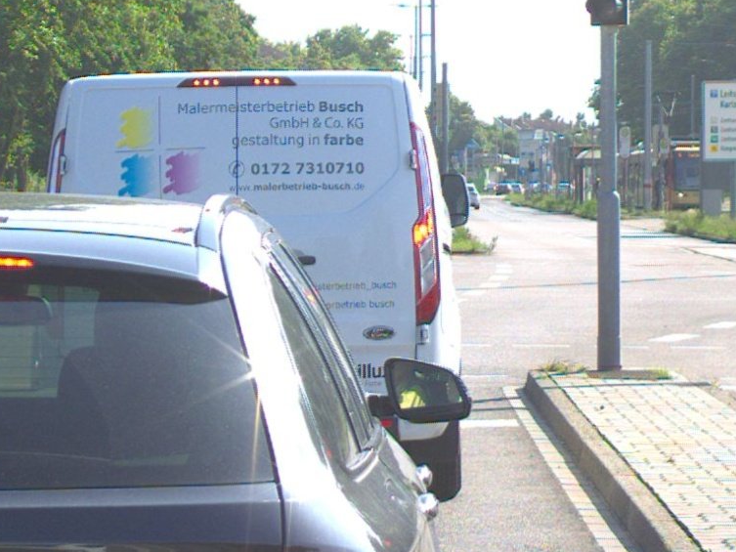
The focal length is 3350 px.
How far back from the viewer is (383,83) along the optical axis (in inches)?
583

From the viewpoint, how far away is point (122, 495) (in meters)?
4.75

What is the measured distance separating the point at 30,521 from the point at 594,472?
41.0ft

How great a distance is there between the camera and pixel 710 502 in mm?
14277

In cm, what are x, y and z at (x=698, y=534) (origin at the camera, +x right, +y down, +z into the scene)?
(128, 99, 1299)

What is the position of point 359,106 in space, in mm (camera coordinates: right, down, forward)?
(-40, -748, 14798)

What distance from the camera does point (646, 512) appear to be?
14.6m

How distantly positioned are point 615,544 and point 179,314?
8902 mm

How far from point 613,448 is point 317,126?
10.3ft

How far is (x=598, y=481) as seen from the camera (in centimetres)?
1638

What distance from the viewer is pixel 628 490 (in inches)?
623

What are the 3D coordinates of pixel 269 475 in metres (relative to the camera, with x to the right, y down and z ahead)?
(-0.14, 0.28, 4.74)

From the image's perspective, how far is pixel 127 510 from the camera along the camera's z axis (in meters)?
4.57

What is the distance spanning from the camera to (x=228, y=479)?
458 centimetres

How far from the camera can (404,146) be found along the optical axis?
14761 millimetres
